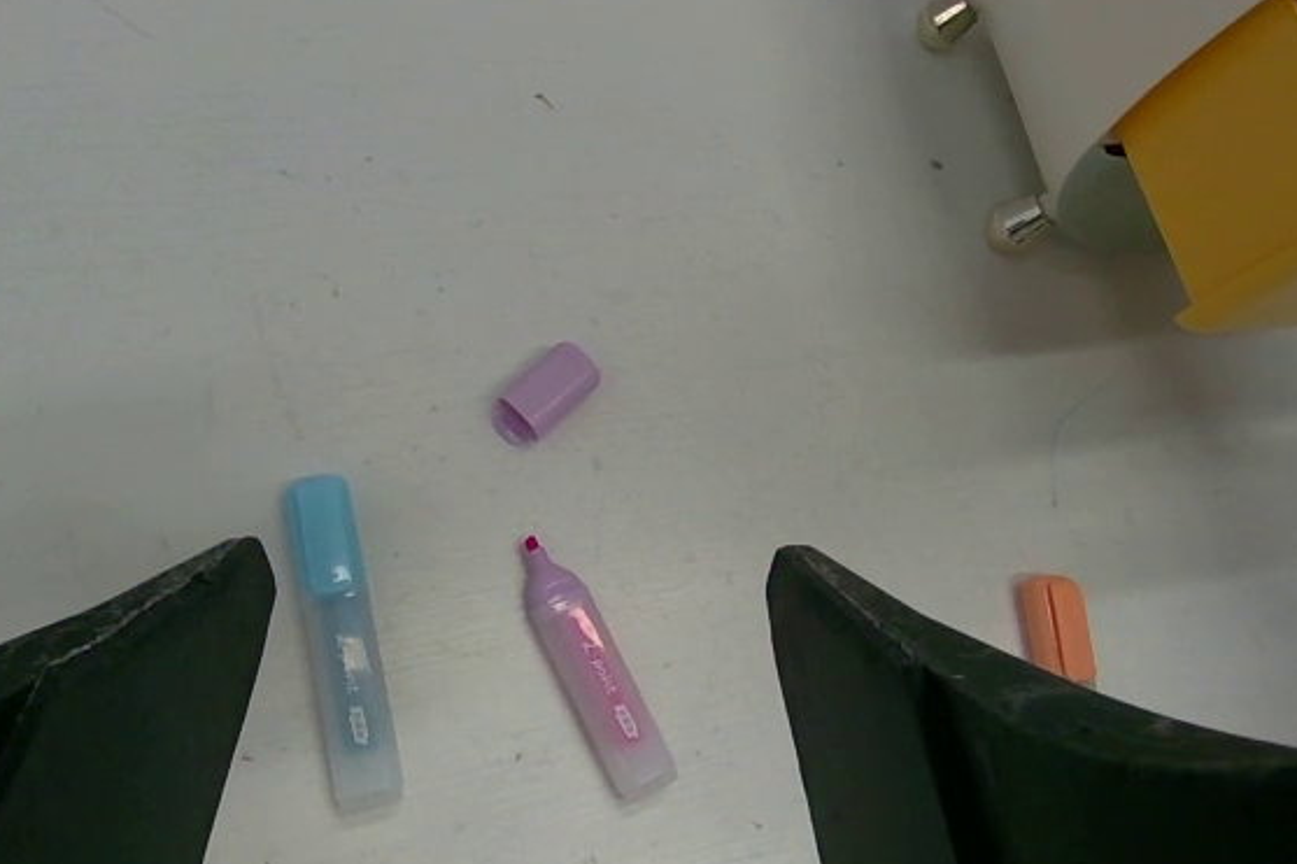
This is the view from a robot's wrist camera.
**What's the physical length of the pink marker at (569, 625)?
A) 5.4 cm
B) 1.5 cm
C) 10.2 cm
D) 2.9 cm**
C) 10.2 cm

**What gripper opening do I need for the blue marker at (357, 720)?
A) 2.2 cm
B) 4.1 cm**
A) 2.2 cm

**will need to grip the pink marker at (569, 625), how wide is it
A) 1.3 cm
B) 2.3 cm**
B) 2.3 cm

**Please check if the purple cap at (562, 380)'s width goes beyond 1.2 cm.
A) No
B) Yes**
B) Yes

